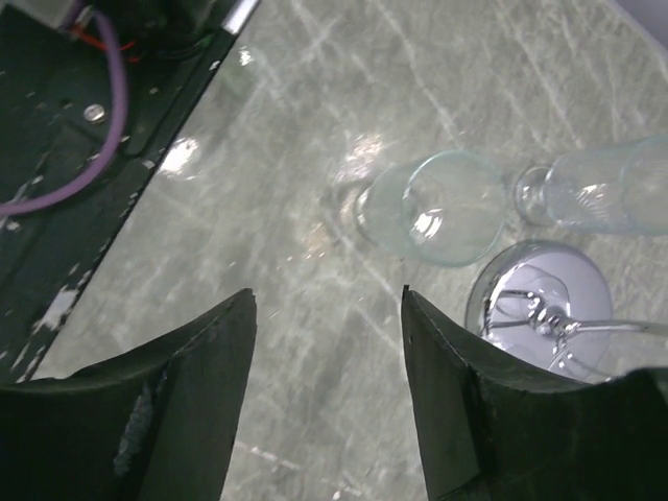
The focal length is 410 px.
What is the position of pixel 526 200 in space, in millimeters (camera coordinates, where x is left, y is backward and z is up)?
(-169, -374, 43)

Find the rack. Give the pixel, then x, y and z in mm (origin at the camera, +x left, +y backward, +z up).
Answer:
[538, 303], at (-173, -360, -49)

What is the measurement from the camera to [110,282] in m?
0.296

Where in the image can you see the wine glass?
(444, 209)

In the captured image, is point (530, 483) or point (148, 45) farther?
point (148, 45)

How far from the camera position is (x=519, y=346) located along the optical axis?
360 millimetres

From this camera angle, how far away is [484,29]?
355 mm

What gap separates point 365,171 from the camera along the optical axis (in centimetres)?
33.7

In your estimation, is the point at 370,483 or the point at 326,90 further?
the point at 370,483

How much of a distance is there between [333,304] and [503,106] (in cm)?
23.0

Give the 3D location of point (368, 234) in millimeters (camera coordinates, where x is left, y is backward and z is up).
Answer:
(-22, -341, 12)

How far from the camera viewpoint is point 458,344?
9.2cm

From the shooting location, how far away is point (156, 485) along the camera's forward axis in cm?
7.5

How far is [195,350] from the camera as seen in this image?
0.296ft

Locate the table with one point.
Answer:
[314, 137]

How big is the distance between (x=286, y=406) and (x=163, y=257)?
0.153 meters

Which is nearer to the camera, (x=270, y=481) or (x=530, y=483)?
(x=530, y=483)

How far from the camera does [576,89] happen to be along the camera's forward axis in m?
0.381

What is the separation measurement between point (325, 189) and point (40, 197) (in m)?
0.199

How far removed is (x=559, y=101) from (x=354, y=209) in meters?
0.223
